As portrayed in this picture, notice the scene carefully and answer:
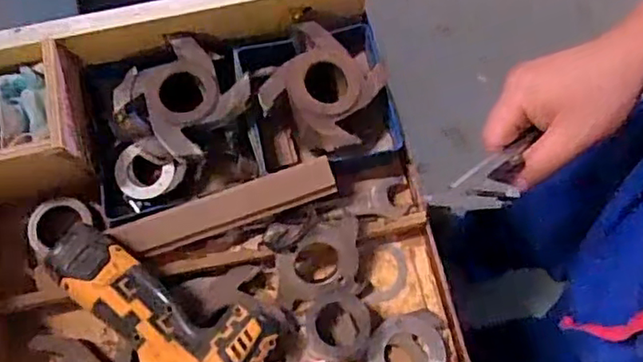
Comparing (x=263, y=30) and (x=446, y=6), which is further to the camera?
(x=446, y=6)

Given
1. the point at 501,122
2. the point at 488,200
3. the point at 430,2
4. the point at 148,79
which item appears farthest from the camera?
the point at 430,2

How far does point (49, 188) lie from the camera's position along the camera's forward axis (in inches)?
21.90

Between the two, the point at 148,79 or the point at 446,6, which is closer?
the point at 148,79

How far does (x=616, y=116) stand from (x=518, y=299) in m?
0.771

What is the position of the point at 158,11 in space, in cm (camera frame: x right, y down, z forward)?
(-14.1, -14.6, 52.4)

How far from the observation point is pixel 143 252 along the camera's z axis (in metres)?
0.526

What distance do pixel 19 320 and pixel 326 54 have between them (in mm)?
362

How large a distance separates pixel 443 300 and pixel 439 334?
3.3 cm

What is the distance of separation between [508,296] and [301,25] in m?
0.777

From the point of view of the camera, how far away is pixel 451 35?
1.522 m

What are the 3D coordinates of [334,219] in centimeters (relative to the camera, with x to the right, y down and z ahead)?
(1.2, 3.6, 56.9)

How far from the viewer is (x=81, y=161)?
517 millimetres

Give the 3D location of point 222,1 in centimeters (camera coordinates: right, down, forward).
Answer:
(-8.6, -15.6, 53.0)

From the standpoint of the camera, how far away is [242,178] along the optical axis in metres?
0.570

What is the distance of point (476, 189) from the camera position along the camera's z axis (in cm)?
42.1

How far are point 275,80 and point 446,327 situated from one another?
0.896ft

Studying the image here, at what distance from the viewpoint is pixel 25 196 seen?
0.555m

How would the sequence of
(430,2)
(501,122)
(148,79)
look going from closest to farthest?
(501,122), (148,79), (430,2)

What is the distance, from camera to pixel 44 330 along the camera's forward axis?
534 mm

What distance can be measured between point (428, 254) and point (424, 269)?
15 millimetres

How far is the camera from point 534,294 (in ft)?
3.691

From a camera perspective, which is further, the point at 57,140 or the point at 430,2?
the point at 430,2
